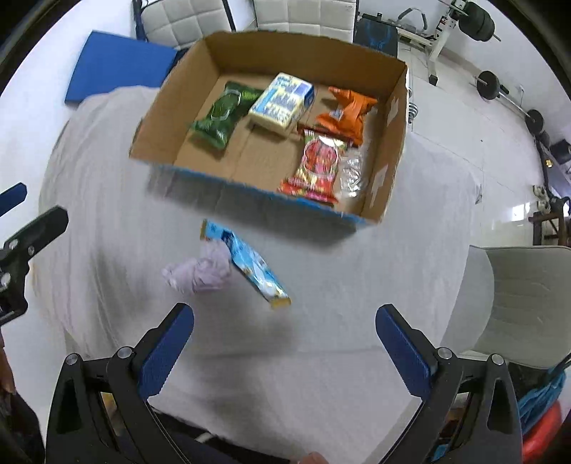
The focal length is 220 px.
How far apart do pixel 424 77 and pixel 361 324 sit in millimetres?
1718

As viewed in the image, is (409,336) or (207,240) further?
(207,240)

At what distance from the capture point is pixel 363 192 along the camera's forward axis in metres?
0.30

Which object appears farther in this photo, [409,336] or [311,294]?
[311,294]

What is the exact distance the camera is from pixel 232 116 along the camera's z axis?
28.9 cm

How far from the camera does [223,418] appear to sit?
28.7 cm

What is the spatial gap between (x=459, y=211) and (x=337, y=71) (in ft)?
1.00

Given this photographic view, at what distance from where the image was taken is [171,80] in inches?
9.88

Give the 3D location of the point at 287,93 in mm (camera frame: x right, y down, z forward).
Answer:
(-3, -210, 270)

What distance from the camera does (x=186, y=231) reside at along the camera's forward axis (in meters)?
0.31

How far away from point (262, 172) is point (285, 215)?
0.07 meters

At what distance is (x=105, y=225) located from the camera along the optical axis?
12.77 inches

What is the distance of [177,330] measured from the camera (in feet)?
0.27

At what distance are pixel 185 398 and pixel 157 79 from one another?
3.411ft

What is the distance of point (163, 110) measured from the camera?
27.1cm

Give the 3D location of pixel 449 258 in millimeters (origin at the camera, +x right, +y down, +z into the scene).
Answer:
(260, 34, 285)

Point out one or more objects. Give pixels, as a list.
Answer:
- grey chair (518, 300)

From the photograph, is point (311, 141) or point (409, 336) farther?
point (311, 141)
